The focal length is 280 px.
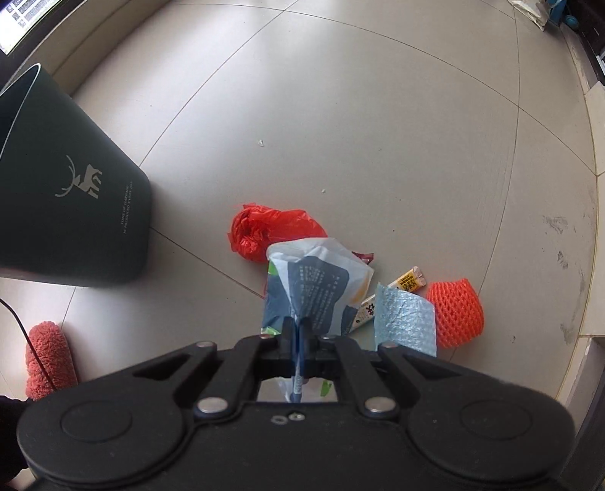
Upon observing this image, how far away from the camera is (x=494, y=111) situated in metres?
0.448

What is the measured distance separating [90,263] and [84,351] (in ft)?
0.755

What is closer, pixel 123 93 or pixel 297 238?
pixel 297 238

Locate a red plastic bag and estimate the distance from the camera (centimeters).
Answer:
[269, 230], 36.6 centimeters

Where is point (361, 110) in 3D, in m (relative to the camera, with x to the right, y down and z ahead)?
(0.101, -0.234, 0.453)

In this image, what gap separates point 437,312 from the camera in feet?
1.060

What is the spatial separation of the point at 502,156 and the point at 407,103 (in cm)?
20.3

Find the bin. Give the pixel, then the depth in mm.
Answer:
(67, 203), 251 mm

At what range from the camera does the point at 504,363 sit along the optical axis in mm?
353

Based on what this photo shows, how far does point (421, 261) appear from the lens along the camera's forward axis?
0.395 metres

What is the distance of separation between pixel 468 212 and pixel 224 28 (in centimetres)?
66.6

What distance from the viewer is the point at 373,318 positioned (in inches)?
14.58

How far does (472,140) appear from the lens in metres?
0.432

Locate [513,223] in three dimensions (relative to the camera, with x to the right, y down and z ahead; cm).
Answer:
(36.3, -4.5, 39.9)

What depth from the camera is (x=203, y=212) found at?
0.433m

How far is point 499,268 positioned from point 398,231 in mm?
187

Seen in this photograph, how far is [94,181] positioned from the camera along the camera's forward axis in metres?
0.289

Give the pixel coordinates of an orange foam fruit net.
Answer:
[456,314]

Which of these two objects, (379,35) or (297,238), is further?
(379,35)

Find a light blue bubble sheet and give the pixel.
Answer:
[405, 321]
